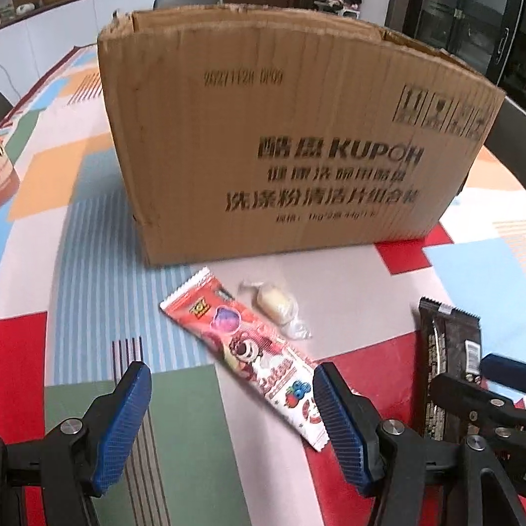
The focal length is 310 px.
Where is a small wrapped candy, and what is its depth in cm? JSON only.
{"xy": [275, 307], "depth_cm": 18.3}
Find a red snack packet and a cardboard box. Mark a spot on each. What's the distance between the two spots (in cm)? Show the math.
Red snack packet: at (261, 358), depth ~ 16.5 cm
Cardboard box: at (285, 140), depth ~ 13.3 cm
Difference in the image plane ~ 11.0 cm
Depth difference = 16.5 - 13.3 = 3.2 cm
Straight-line distance = sqrt(difference in the image plane**2 + depth difference**2) = sqrt(11.0**2 + 3.2**2) = 11.5 cm
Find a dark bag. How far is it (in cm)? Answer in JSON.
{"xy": [446, 348], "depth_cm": 16.1}
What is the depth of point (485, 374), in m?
0.15
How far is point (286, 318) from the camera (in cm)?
18.2
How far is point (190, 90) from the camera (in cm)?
10.4
